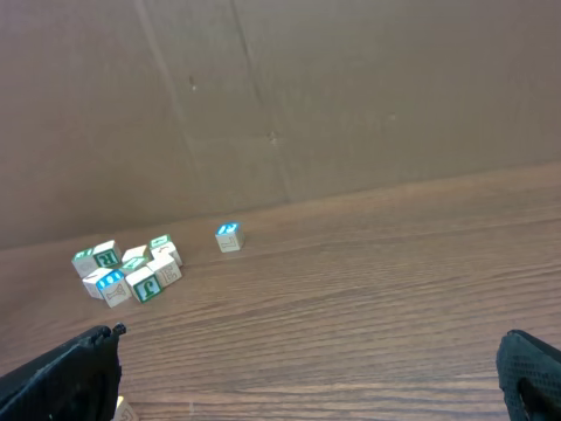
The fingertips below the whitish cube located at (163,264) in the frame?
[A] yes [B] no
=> A
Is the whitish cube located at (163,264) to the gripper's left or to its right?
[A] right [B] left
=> B
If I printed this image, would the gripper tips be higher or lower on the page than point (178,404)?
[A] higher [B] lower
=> A
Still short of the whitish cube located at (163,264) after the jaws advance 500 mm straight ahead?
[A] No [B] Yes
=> A
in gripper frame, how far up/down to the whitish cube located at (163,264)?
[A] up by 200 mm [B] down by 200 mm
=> B
